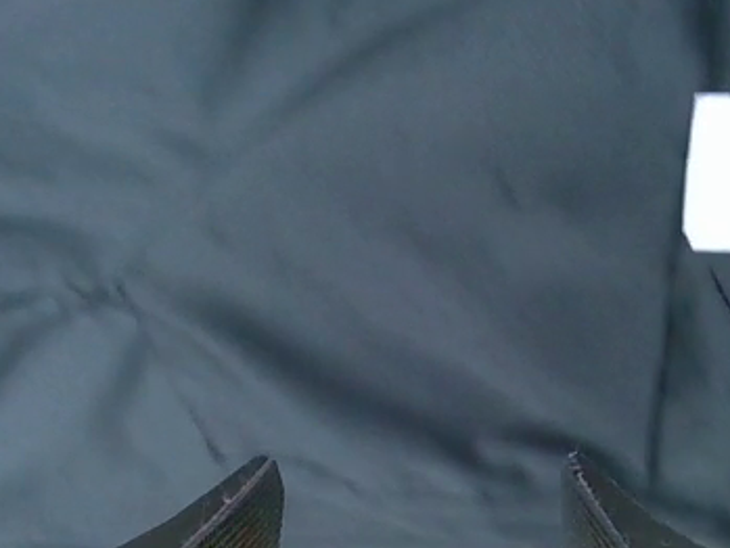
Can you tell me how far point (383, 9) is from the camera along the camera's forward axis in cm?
19.9

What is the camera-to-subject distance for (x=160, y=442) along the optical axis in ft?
0.90

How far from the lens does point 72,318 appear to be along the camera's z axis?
268 mm

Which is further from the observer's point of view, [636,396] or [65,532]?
[65,532]

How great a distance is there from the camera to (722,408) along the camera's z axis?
0.20 m

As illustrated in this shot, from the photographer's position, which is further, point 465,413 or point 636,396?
point 465,413

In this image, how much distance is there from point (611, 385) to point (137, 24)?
0.15 m

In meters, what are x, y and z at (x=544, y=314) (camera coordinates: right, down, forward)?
(0.047, 0.011, 0.211)

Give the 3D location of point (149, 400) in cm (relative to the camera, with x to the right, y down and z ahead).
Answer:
(-6.9, 4.1, 26.9)

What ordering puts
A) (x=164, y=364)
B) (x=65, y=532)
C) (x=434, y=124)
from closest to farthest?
(x=434, y=124) → (x=164, y=364) → (x=65, y=532)

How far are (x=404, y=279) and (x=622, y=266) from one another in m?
0.06

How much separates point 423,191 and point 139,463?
143mm

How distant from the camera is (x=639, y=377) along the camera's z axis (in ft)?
0.68

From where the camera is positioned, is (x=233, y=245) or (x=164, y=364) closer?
(x=233, y=245)

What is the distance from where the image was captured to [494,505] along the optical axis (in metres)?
0.24

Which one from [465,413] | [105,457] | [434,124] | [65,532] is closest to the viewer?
[434,124]

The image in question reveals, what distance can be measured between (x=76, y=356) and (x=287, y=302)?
80 mm

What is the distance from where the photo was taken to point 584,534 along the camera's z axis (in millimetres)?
118

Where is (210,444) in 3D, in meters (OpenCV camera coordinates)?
(-0.050, 0.056, 0.269)

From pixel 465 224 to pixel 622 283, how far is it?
0.138 ft

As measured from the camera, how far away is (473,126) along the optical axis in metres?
0.20

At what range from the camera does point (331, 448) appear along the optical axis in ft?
0.83

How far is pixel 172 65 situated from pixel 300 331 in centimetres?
7.8
